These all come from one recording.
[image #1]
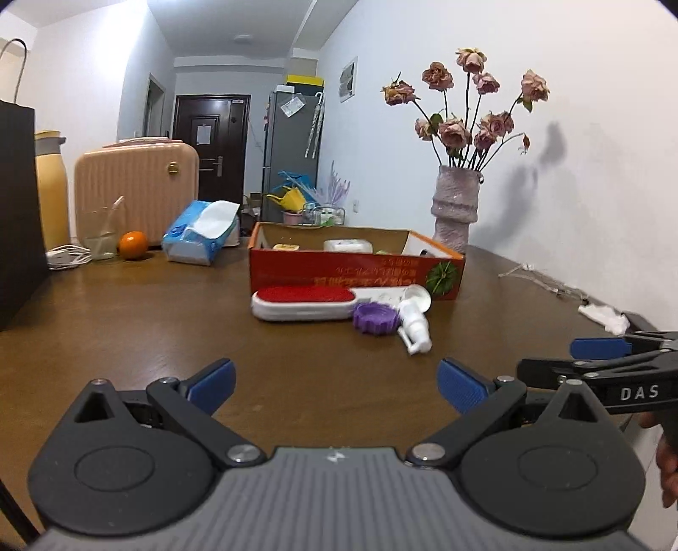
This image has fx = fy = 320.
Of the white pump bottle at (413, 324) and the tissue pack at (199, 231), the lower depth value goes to the white pump bottle.
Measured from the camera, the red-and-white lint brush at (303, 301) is 37cm away.
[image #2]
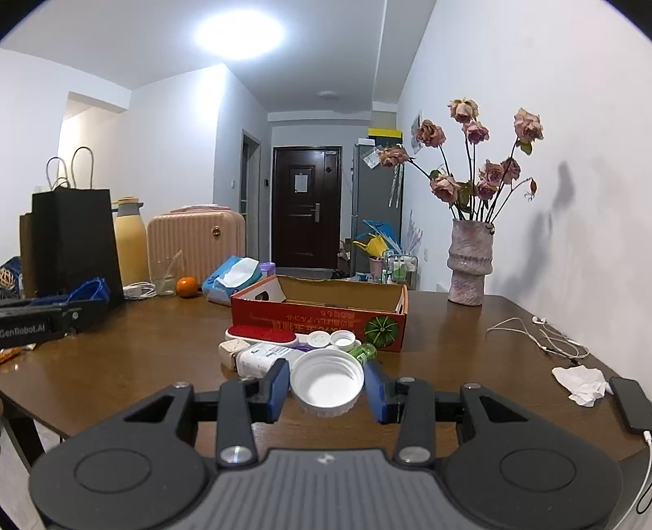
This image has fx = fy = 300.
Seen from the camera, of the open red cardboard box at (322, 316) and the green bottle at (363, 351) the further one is the open red cardboard box.
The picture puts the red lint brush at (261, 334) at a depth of 50cm.
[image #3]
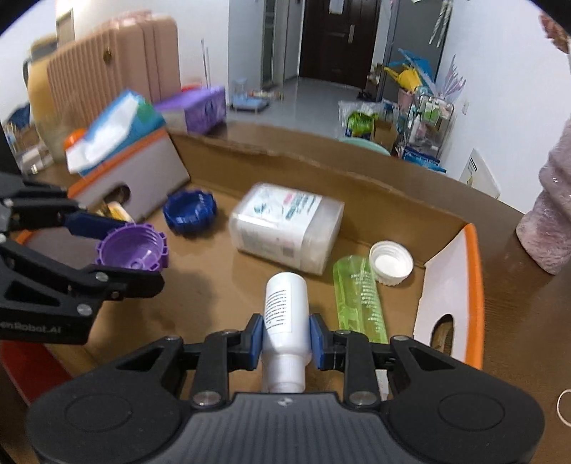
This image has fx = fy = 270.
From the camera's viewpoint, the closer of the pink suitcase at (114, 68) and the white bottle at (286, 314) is the white bottle.
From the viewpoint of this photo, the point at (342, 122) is 220cm away.
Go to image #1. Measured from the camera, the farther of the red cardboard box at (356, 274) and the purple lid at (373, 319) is the red cardboard box.
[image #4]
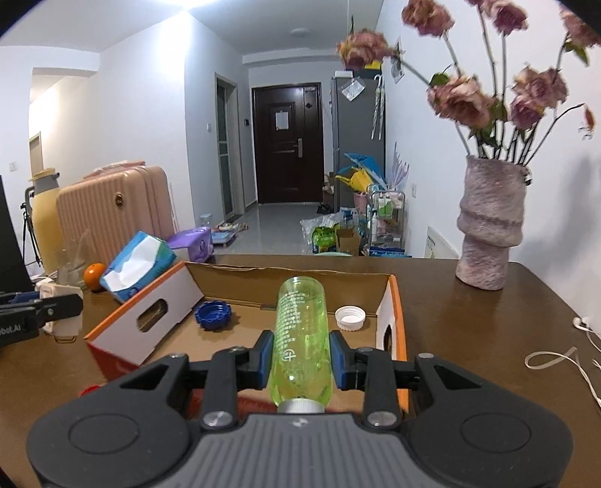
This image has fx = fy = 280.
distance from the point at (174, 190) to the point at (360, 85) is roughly 223cm
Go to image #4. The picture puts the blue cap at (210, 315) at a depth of 39cm.
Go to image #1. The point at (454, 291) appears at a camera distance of 49cm.
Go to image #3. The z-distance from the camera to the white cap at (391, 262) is 22cm.
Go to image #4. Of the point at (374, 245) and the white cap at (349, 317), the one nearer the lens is the white cap at (349, 317).
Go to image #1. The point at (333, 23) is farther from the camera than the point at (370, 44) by 64cm.
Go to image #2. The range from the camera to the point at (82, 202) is 52cm.
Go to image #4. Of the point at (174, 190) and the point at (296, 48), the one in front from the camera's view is the point at (174, 190).
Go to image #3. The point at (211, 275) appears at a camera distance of 22cm.
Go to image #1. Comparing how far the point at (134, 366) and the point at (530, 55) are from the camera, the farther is the point at (530, 55).
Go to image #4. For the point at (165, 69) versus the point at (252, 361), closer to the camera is the point at (252, 361).
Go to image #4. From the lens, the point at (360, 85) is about 239cm away.
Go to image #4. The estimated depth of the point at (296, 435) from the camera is 5cm.
